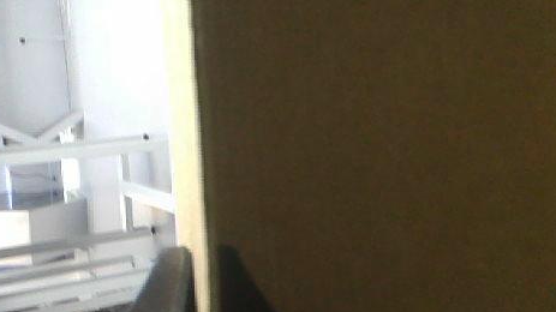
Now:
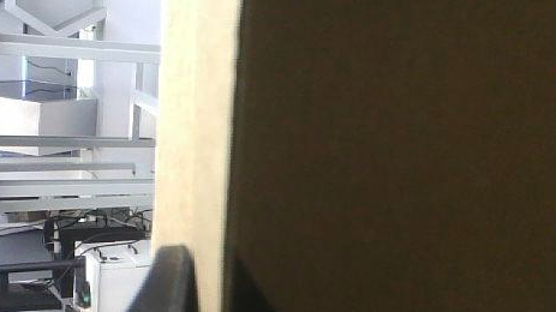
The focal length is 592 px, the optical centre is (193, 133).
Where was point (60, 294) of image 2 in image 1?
out of view
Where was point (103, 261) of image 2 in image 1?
out of view
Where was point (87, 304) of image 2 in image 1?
out of view
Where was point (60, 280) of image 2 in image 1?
out of view
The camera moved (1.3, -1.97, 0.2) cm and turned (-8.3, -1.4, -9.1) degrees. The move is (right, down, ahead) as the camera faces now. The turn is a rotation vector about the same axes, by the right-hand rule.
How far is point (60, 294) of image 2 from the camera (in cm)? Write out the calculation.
Match in image 1: out of view, so can't triangulate
Depth ≈ 301.3 cm
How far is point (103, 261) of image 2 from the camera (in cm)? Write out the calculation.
Match in image 1: out of view, so can't triangulate
Depth ≈ 268.4 cm
